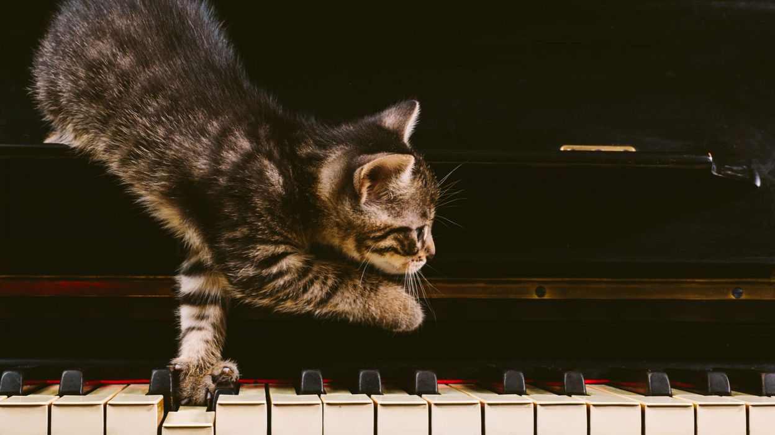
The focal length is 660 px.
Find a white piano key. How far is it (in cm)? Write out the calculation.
Location: (611, 413)
Edge pixels: (574, 396), (641, 426)
Span in the image = √((641 − 574)² + (426 − 396)²) = 73 px
True span ≈ 3.1 cm
Distance from the camera = focal length × true span / span in the image = 660 × 3.1 / 73 = 28.0 cm
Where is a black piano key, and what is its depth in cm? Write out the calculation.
Location: (700, 381)
Edge pixels: (667, 374), (731, 388)
Span in the image = √((731 − 667)² + (388 − 374)²) = 66 px
True span ≈ 3.0 cm
Distance from the camera = focal length × true span / span in the image = 660 × 3.0 / 66 = 30.0 cm
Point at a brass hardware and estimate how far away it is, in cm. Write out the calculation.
Location: (597, 147)
Edge pixels: (559, 147), (634, 149)
Span in the image = √((634 − 559)² + (149 − 147)²) = 75 px
True span ≈ 4.1 cm
Distance from the camera = focal length × true span / span in the image = 660 × 4.1 / 75 = 36.1 cm
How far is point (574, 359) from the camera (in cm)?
34.3
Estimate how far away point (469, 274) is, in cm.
34.5
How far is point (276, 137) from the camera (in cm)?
35.7
